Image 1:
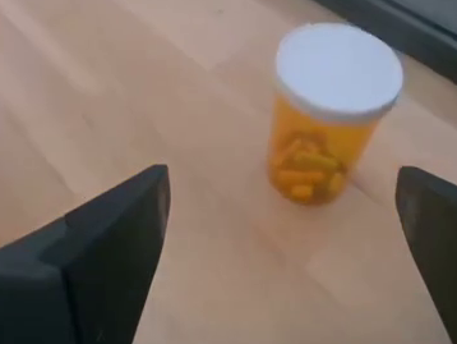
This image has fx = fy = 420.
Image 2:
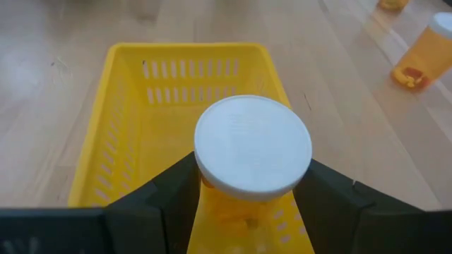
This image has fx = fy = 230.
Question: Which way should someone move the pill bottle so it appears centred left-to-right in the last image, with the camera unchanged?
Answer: left

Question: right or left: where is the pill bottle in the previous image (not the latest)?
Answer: right

